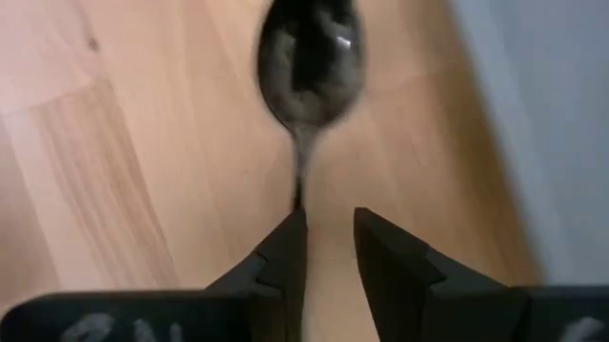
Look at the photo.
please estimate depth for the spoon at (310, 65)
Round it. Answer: 11 centimeters
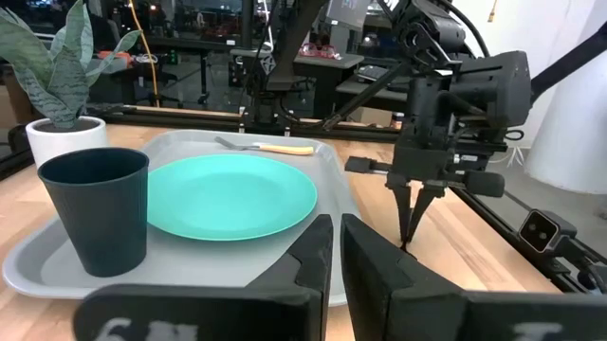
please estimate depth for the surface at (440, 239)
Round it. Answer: 42 centimeters
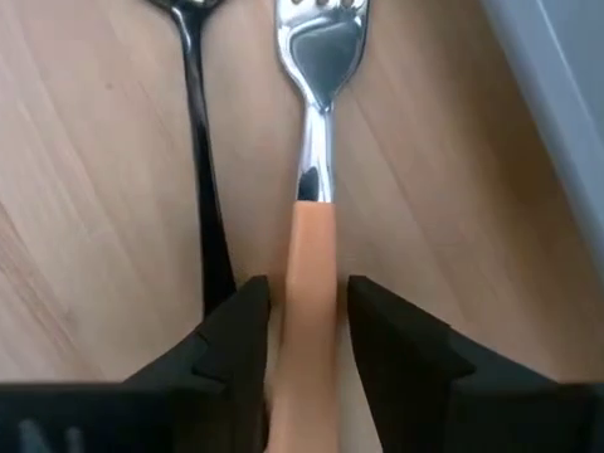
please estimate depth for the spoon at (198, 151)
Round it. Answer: 10 centimeters
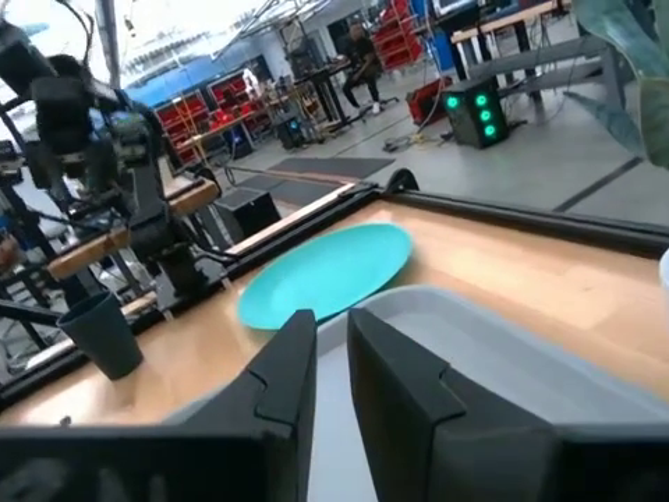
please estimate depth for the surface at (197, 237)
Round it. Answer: 75 centimeters
